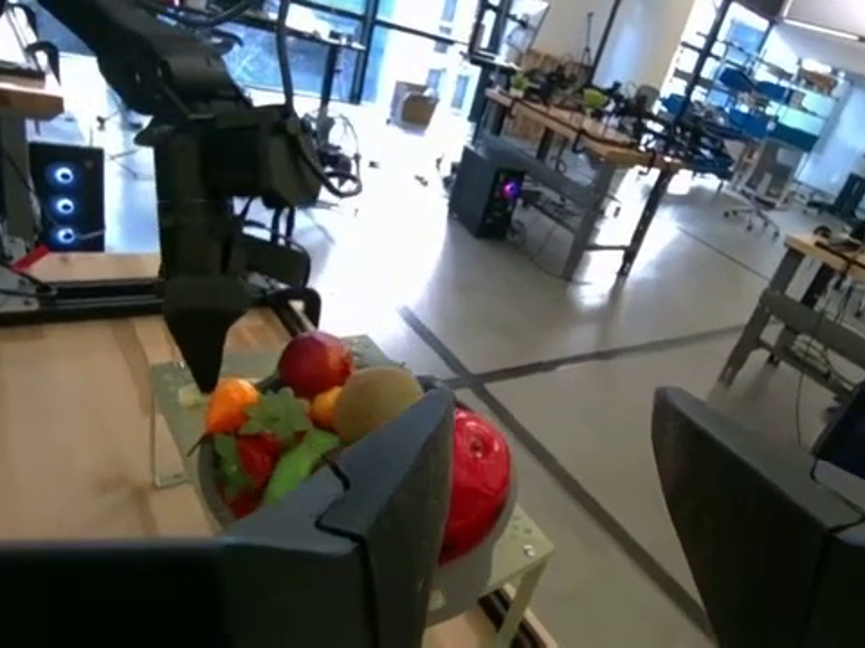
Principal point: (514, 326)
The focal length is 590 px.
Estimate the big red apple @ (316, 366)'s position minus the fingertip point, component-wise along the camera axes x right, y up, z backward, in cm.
(-14.4, -1.2, -29.3)
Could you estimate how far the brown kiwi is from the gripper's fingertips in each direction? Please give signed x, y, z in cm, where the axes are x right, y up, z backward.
(-8.4, -2.1, -22.9)
